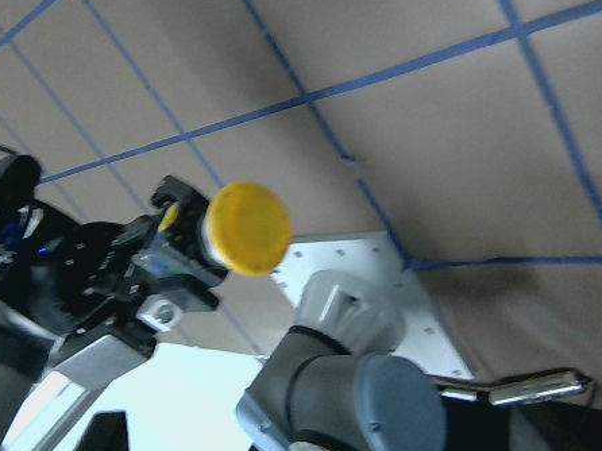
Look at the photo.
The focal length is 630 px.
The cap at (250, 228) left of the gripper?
yes
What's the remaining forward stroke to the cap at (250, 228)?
0.187 m more.
